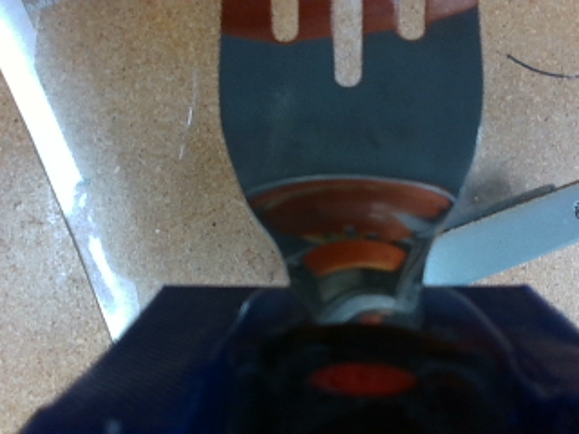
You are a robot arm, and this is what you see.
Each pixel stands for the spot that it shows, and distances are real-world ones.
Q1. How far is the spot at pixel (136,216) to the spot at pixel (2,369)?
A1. roughly 9.4 cm

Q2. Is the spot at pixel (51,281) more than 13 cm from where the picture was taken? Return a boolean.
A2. true

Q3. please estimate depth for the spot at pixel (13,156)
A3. roughly 25.4 cm

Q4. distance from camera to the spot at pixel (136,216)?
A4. roughly 26.2 cm

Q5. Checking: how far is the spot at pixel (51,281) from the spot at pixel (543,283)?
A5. roughly 24.5 cm

